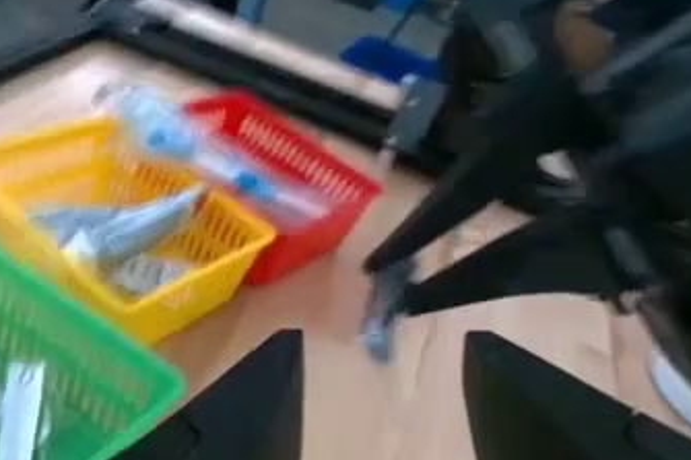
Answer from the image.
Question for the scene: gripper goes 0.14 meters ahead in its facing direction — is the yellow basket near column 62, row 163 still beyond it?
Yes.
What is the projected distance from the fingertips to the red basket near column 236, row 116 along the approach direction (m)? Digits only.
0.433
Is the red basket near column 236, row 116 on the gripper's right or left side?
left
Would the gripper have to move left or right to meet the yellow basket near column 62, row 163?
left
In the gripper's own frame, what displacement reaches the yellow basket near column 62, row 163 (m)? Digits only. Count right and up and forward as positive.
-0.179, -0.038, 0.318
